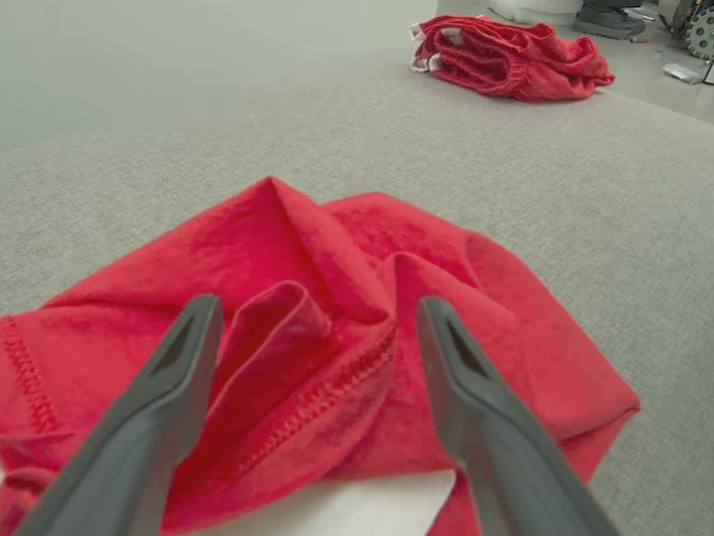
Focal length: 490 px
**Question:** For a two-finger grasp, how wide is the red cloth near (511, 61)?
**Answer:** 5.8 cm

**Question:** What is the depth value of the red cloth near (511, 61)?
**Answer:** 41.1 cm

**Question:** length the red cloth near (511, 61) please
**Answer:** 18.6 cm

